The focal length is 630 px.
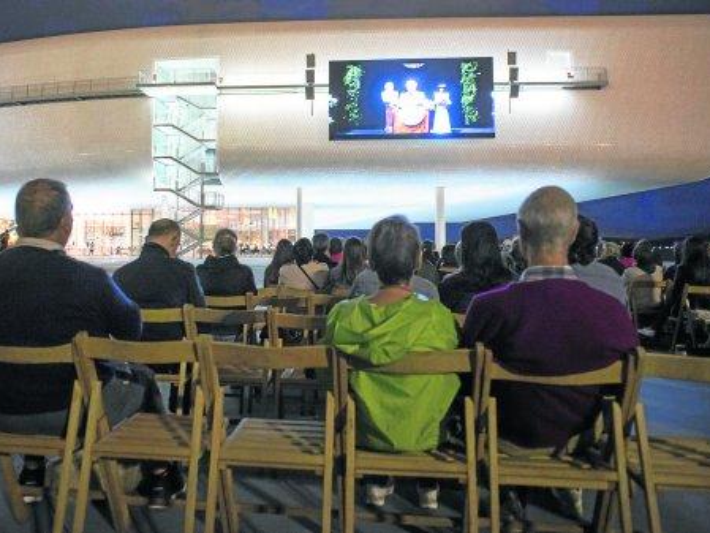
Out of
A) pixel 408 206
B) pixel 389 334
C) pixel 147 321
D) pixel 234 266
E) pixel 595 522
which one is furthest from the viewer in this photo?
pixel 408 206

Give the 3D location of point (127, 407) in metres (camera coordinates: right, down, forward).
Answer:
(-1.13, 0.70, 3.04)

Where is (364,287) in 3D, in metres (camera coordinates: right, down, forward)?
(0.06, 0.15, 4.55)

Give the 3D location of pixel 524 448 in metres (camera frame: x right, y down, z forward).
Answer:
(0.69, 0.74, 2.61)

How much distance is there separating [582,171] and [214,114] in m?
15.3

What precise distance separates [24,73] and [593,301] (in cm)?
3137

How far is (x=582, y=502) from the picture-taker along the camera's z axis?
3427 mm

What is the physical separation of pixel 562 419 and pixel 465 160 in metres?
23.7

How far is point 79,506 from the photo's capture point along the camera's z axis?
7.99 ft

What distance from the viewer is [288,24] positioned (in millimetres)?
25160

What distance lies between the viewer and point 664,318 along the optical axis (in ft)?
25.9

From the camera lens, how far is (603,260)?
7507 mm

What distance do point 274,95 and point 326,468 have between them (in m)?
24.0

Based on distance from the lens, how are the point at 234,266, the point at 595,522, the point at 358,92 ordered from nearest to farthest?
1. the point at 595,522
2. the point at 234,266
3. the point at 358,92

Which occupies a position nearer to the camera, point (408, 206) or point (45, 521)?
point (45, 521)

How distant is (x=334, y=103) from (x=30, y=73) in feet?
48.3

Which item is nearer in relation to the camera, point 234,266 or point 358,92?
point 234,266

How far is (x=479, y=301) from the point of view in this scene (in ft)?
8.53

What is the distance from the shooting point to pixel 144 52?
25703 millimetres

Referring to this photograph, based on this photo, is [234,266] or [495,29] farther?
[495,29]

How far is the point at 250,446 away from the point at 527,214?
1.51 metres

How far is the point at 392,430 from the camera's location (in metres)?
2.55

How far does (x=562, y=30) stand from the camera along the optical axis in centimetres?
2532
